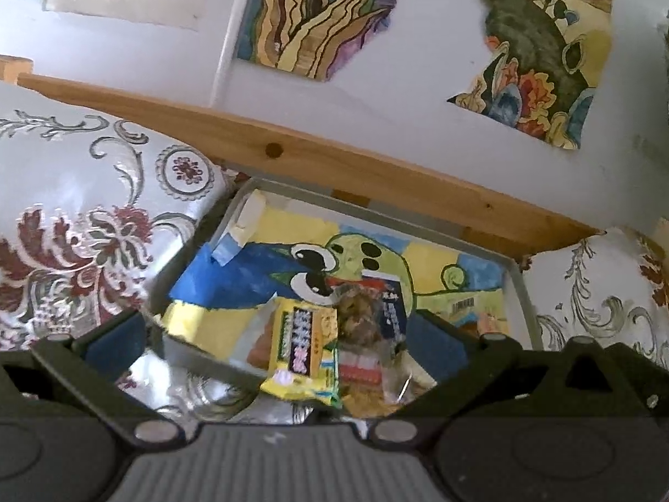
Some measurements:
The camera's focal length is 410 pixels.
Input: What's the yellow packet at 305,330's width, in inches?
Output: 2.0 in
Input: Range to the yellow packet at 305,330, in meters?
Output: 0.311 m
